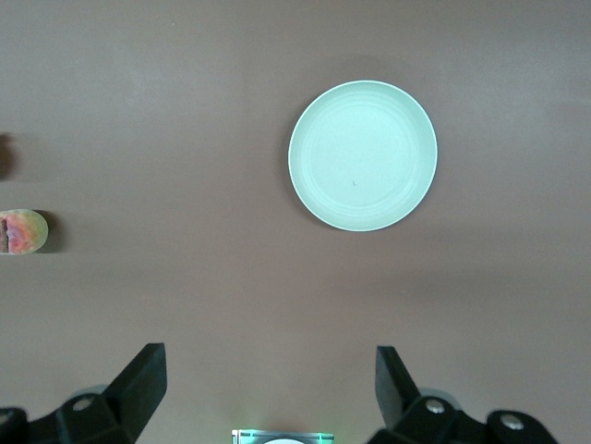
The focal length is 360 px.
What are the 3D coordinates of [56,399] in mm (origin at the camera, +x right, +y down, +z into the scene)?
(-444, 323, 651)

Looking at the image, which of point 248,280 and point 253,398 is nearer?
point 248,280

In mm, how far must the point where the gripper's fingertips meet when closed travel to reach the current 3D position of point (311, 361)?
504

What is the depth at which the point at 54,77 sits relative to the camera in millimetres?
537

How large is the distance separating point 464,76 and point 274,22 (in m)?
0.292

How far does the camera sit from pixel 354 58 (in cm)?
52.8

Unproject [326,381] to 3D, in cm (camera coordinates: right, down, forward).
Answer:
(5.1, 28.4, 64.0)

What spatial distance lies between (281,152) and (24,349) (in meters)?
0.575

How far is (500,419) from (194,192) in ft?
1.753

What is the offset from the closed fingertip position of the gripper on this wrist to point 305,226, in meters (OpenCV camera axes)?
(0.023, -0.055, 0.418)

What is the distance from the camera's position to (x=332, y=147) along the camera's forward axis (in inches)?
21.77

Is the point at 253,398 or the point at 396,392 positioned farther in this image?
the point at 253,398

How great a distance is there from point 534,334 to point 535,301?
0.063 metres

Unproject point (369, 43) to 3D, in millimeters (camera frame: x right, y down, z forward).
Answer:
(106, -266, 523)

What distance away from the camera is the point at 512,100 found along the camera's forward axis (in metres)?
0.538

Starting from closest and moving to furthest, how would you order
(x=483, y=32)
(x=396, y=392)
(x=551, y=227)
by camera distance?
(x=396, y=392) < (x=483, y=32) < (x=551, y=227)

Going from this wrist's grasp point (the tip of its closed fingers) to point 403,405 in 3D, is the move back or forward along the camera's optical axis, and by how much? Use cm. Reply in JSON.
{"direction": "back", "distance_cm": 5.0}

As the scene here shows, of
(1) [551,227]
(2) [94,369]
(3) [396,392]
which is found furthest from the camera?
(2) [94,369]

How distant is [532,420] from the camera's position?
0.314ft

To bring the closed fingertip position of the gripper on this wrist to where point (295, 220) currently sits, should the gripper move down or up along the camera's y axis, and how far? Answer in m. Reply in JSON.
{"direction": "up", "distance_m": 0.064}

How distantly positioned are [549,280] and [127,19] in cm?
78.4

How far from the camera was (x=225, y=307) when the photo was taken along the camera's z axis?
2.009 ft

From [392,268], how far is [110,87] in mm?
529

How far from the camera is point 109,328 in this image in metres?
0.622

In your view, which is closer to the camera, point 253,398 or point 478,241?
point 478,241

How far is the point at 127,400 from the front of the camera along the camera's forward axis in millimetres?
116

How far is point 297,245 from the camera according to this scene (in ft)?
1.932
